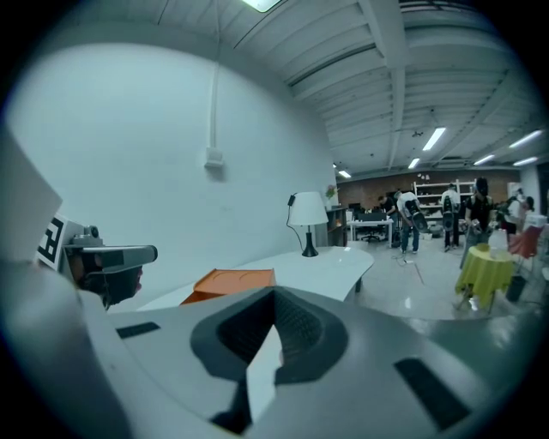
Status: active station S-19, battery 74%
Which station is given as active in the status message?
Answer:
The active station is S-19.
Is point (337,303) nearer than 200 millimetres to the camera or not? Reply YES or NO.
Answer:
YES
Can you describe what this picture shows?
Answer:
A fisheye view over a gripper shows a white table with an orange tray-like object and a lamp on it, beside a white wall, with several people working in a large room behind.
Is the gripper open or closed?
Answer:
It looks open
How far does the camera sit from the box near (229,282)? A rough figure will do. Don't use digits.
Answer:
three hundred eighty-eight millimetres
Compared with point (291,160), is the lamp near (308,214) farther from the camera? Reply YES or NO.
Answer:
NO
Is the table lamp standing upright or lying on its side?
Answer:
Standing upright
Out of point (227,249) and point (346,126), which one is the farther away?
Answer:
point (346,126)
